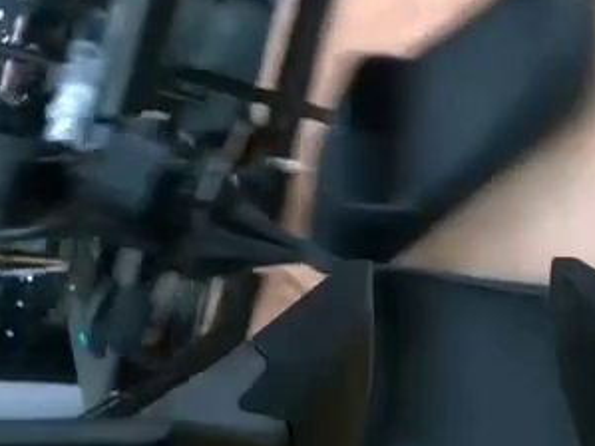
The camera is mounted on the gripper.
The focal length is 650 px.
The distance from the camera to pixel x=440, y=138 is 0.303 meters.
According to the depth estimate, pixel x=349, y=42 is 0.605 meters from the camera.
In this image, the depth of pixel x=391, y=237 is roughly 0.326 meters.
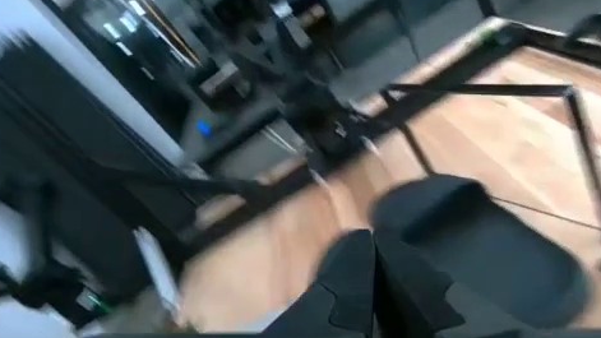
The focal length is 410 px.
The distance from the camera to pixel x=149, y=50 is 3.549 meters.
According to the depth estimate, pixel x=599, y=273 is 0.324 meters from the camera.
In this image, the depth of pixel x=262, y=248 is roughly 0.689 meters.
